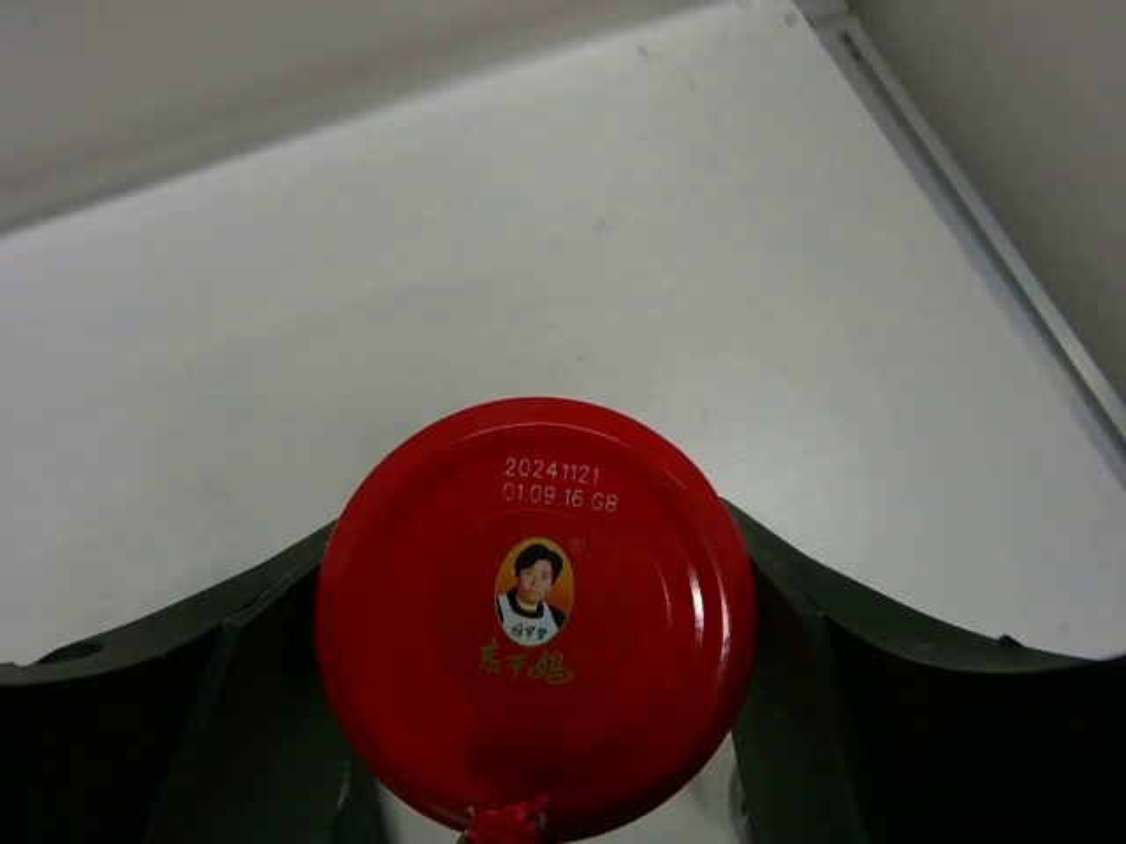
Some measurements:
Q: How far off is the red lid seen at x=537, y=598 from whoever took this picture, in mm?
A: Around 98 mm.
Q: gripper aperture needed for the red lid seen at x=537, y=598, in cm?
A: Around 6.3 cm.
